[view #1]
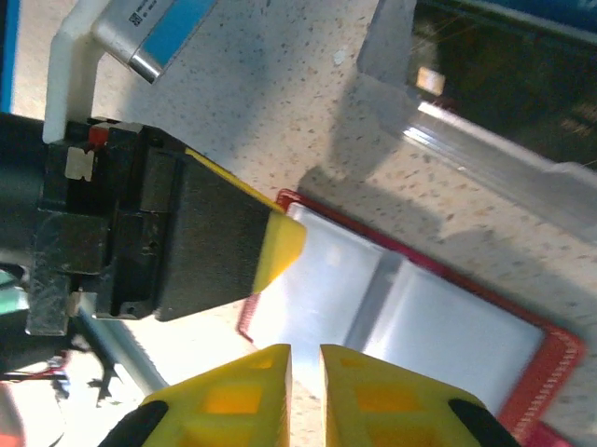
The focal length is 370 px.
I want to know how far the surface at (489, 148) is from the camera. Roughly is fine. 15 cm
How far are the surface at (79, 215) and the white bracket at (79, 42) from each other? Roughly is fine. 6 cm
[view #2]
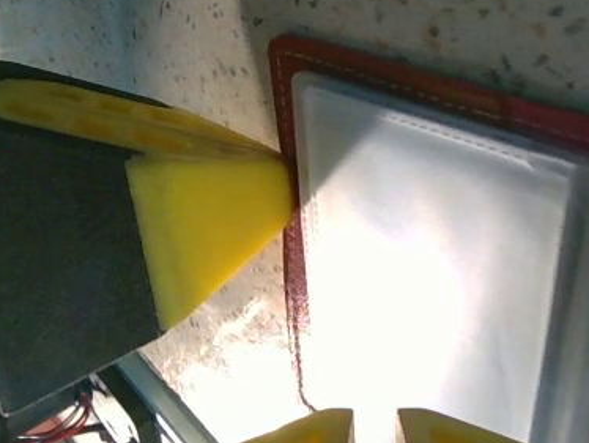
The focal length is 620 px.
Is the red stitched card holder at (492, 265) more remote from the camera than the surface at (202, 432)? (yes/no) No
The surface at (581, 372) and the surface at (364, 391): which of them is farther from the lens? The surface at (364, 391)
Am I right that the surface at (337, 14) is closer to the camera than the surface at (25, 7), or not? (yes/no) Yes
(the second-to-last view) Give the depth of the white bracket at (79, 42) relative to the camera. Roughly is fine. 11 cm
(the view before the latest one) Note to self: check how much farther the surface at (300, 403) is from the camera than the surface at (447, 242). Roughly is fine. 6 cm
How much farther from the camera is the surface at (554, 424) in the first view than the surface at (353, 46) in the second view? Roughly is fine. 4 cm
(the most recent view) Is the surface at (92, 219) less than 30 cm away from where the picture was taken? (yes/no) Yes
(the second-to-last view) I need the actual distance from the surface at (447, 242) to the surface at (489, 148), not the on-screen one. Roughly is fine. 4 cm
